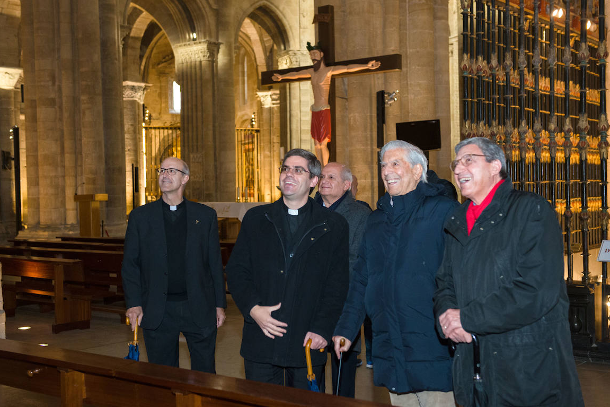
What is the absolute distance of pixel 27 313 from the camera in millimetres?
8592

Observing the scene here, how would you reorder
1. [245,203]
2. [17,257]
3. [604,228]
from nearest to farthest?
[604,228] → [17,257] → [245,203]

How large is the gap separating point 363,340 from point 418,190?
475 cm

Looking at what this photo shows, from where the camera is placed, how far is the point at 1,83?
737 inches

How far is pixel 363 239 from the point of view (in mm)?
3130

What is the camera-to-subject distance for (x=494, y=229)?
2519mm

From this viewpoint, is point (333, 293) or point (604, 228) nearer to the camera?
point (333, 293)

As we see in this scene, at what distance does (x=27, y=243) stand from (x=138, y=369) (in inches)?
336

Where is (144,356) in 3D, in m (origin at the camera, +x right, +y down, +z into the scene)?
(-1.36, 1.29, 6.07)

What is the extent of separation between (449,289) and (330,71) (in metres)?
7.73

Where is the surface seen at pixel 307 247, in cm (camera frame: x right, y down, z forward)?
(1, 20, 325)

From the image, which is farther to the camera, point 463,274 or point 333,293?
point 333,293

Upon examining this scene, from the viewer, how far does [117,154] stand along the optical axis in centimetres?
1619

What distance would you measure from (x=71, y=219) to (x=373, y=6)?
25.9 ft

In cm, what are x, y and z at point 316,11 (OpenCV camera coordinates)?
(17, -293, 1103)

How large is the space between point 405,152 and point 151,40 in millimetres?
26301

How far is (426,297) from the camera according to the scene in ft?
9.51

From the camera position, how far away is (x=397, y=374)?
2863 millimetres

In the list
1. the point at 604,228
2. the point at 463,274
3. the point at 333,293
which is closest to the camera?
the point at 463,274

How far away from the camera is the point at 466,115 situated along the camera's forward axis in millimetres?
6455

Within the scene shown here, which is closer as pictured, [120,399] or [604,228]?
[120,399]

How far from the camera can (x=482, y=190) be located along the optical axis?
2.63 m

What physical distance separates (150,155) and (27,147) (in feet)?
27.3
